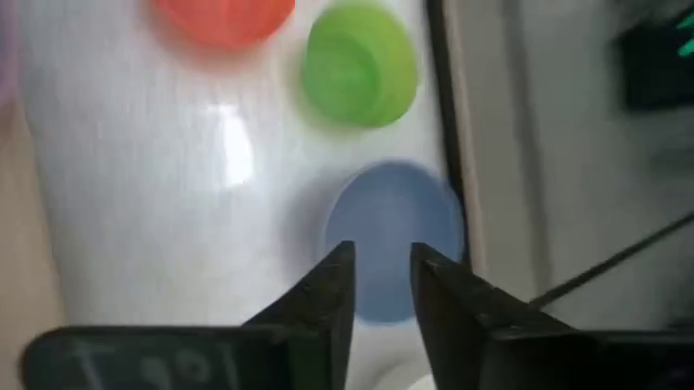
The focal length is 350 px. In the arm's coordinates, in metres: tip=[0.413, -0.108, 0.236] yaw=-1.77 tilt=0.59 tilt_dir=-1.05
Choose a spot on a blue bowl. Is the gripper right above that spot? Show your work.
Blue bowl: at (390, 228)
Where the gripper would land: (243, 220)
Error right in the picture ≈ 0.167 m
Error up in the picture ≈ -0.012 m
Picture right, in the arm's axes = (cos(yaw), sin(yaw)) = (cos(-1.77), sin(-1.77)) = (-0.198, -0.980)
Picture up, in the arm's axes = (-sin(yaw), cos(yaw)) = (0.980, -0.198)
Move = error right × picture right + error up × picture up = 0.167 × (-0.198, -0.980) + (-0.012) × (0.980, -0.198) = (-0.045, -0.161) m
Goal = tip + move = (0.413, -0.108) + (-0.045, -0.161) = (0.368, -0.269) m
Distance to move = √((-0.045)² + (-0.161)²) = 0.167 m
Lined up (within 0.02 m)? 0.167 ≥ 0.02, so no
